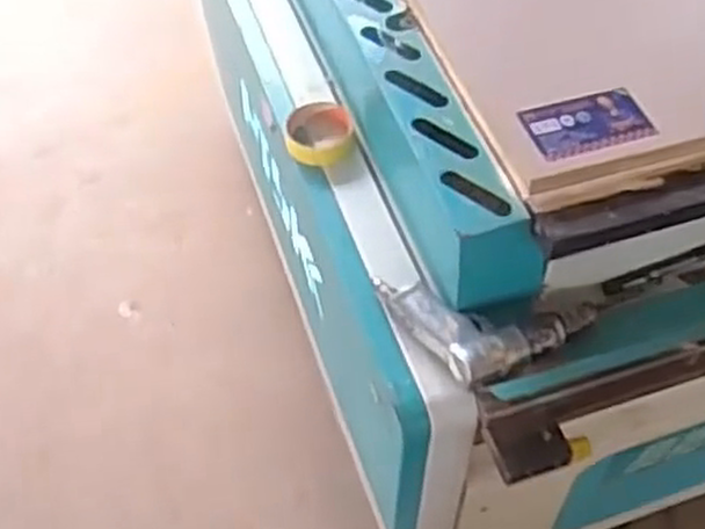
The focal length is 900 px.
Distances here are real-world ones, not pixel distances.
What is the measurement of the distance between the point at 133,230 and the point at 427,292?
120.0 centimetres

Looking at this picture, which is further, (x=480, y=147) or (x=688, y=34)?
(x=688, y=34)

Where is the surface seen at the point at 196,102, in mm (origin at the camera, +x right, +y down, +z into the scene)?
(-367, -382, 2135)

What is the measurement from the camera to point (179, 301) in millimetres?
1865

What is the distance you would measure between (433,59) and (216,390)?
39.40 inches

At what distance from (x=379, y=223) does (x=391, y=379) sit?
0.645ft

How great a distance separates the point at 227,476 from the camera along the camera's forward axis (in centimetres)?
167.9

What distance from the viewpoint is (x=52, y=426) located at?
168.1 cm

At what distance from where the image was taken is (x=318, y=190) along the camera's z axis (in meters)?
1.04

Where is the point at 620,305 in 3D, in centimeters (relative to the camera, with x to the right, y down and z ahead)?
(27.9, 4.3, 92.1)

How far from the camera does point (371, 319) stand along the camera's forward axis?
0.92 metres

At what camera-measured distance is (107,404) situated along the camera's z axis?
1731 millimetres

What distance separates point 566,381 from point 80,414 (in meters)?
1.10

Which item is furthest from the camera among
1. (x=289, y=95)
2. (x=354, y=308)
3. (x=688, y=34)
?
(x=688, y=34)

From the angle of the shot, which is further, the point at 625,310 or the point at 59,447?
the point at 59,447

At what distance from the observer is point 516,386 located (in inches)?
32.90

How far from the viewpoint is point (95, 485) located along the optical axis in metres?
1.64

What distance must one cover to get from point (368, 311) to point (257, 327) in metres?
0.94

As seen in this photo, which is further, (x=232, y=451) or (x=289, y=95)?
(x=232, y=451)

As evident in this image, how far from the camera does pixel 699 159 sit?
2.756ft

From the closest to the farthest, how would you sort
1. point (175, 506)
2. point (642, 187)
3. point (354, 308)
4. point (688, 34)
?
point (642, 187), point (354, 308), point (175, 506), point (688, 34)

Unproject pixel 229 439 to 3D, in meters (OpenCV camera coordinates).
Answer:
(-0.235, 0.333, 1.725)

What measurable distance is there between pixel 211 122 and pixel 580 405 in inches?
55.16
